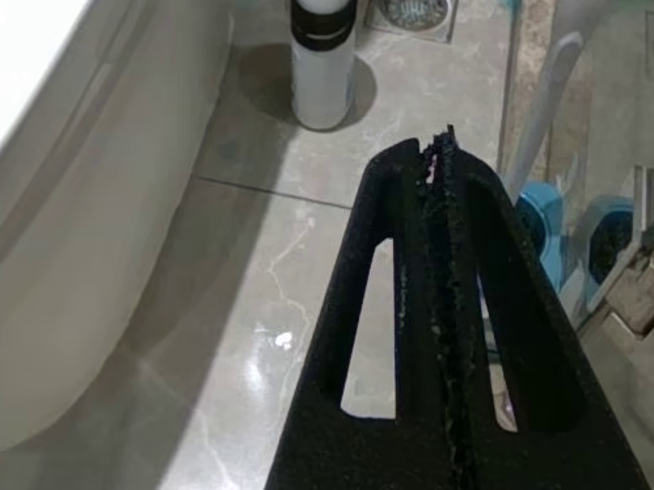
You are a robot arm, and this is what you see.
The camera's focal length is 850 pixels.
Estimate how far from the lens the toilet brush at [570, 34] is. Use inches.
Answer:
17.5 inches
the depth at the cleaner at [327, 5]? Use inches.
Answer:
28.2 inches
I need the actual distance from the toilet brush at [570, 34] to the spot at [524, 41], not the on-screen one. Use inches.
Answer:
17.3 inches
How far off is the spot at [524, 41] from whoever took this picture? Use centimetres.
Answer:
86.7 centimetres
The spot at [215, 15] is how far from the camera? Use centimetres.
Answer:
86.6 centimetres
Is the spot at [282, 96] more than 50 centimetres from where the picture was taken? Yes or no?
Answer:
yes
